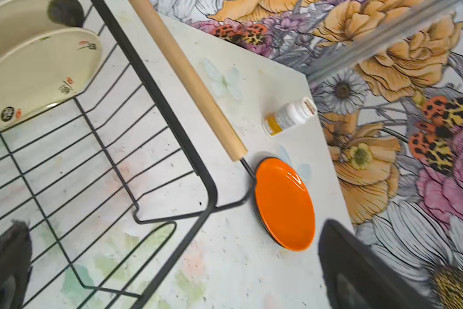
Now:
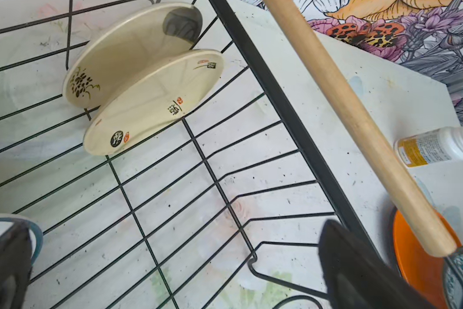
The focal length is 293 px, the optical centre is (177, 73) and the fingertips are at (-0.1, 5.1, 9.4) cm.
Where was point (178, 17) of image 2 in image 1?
[61, 7]
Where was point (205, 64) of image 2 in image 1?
[86, 45]
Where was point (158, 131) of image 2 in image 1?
[49, 108]
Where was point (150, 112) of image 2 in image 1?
[40, 91]
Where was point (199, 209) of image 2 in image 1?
[86, 171]
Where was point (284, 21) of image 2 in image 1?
[137, 6]
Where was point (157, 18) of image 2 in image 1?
[39, 5]
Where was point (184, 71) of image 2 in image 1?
[67, 51]
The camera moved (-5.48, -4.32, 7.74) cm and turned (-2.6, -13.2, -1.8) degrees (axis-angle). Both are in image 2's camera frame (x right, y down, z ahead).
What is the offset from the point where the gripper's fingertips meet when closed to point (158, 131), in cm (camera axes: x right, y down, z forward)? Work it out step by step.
Same point in image 1: (49, 108)
Lens distortion: small
With the camera's turn undone = (49, 108) rotated by (2.6, 13.2, 1.8) degrees = (123, 90)
Disparity in y = 90 - 131 = -41 px
Pixels from centre = 90 - 73 = 17 px
Depth = (focal length * move down - pixels from centre * move ahead) / disparity = (293 * (-4.32) - 17 * 7.74) / (-41) = (-1265.76 - 131.58) / (-41) = -1397.34 / (-41) = 34.1 cm
Right of the camera: about -2.2 cm
Down from the camera: about 6.4 cm
Offset = (right, down, depth) - fingertips = (-2.2, 6.4, 34.1) - (-0.1, 5.1, 9.4) = (-2.1, 1.3, 24.7) cm
Between the fingers? no
